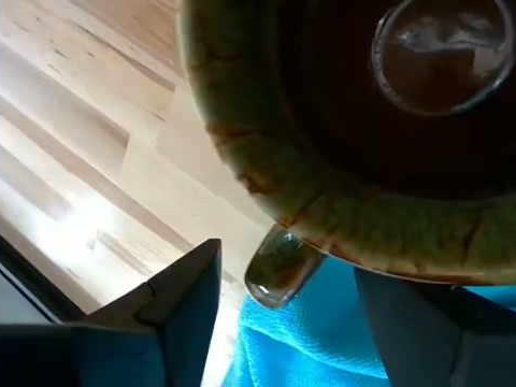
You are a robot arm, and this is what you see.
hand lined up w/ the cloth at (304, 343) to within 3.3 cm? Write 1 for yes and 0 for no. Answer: 0
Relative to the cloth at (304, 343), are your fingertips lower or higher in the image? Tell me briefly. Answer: In the image, the fingertips appear higher than the cloth at (304, 343).
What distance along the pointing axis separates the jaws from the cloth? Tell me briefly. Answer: 3.3 cm ahead.
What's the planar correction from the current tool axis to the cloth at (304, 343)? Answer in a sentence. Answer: The gripper should go 1.0 cm to the right and 6.5 cm down.
